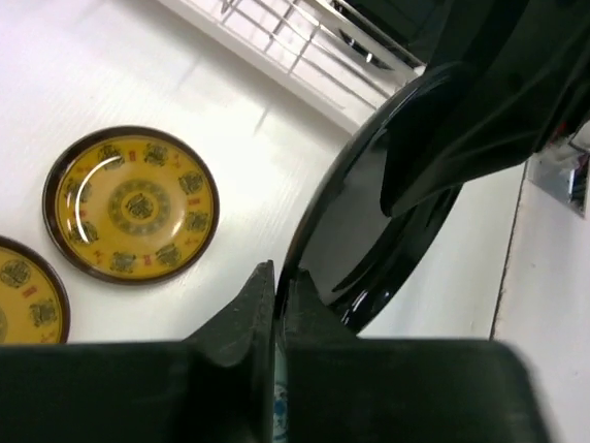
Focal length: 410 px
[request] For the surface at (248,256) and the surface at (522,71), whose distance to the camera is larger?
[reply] Farther: the surface at (248,256)
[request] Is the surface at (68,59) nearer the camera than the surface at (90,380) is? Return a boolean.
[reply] false
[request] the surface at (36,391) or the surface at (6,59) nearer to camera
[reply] The surface at (36,391) is nearer the lens.
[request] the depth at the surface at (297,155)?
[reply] Looks like 18.2 in.
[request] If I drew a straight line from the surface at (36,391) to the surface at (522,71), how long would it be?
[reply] Looks like 6.9 in.
